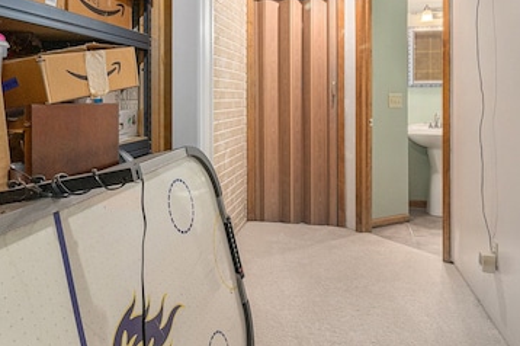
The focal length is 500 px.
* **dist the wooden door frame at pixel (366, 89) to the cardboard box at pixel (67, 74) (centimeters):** 259.0
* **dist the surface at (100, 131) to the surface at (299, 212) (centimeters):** 267.9
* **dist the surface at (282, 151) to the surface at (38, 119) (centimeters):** 277.8
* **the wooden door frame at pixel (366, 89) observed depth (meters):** 3.737
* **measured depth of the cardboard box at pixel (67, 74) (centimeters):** 166.9
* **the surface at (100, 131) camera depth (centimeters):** 166.1
